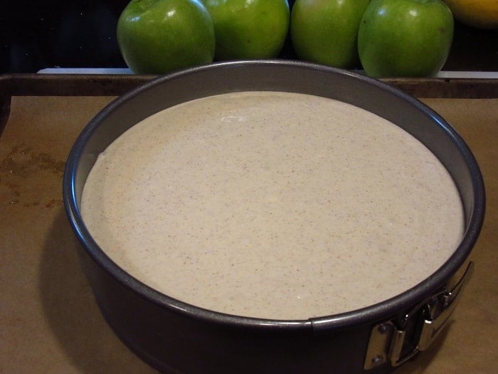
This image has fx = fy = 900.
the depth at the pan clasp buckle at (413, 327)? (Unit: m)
0.458 metres

